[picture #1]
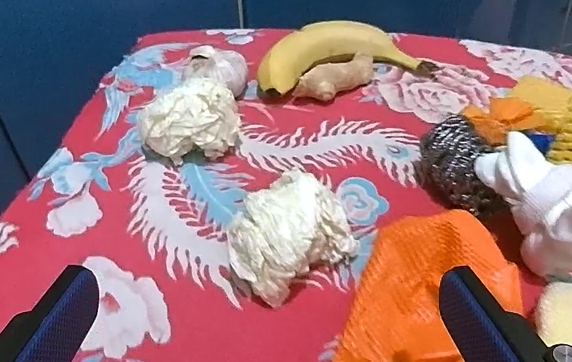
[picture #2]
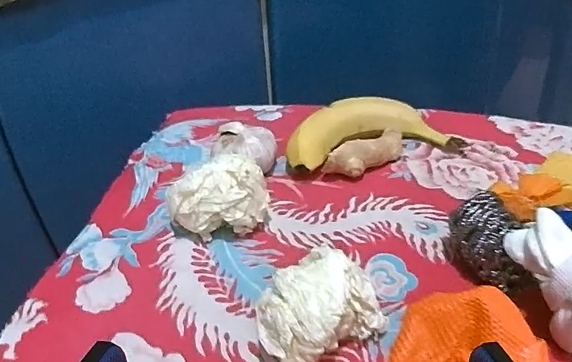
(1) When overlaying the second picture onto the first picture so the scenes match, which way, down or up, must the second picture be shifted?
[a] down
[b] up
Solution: [b]
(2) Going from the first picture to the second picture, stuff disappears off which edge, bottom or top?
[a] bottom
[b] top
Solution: [a]
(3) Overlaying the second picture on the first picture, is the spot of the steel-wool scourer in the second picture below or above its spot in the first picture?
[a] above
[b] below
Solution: [b]
